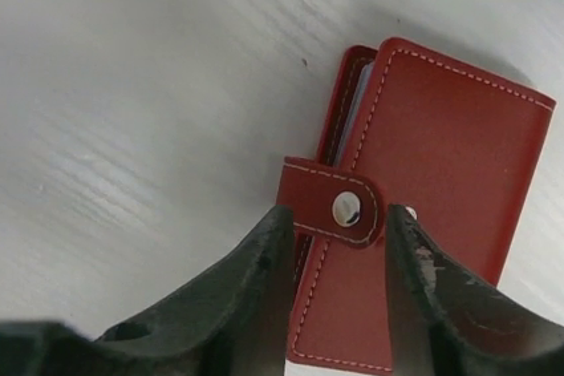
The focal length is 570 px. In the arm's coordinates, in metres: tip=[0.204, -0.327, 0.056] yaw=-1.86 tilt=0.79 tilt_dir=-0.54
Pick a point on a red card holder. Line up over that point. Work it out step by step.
Red card holder: at (442, 140)
Spot straight below the gripper: (318, 194)
Gap right in the picture ~ 0.040 m
Gap up in the picture ~ 0.015 m
Picture right, in the arm's axes = (cos(yaw), sin(yaw)) = (cos(-1.86), sin(-1.86)) = (-0.285, -0.958)
Picture up, in the arm's axes = (-sin(yaw), cos(yaw)) = (0.958, -0.285)
Move = gap right * picture right + gap up * picture up = 0.040 * (-0.285, -0.958) + 0.015 * (0.958, -0.285) = (0.003, -0.043) m
Goal = tip + move = (0.204, -0.327) + (0.003, -0.043) = (0.207, -0.370) m
Distance to move = sqrt(0.003**2 + (-0.043)**2) = 0.043 m
Lined up to begin with (within 0.02 m)? 0.043 >= 0.02, so no
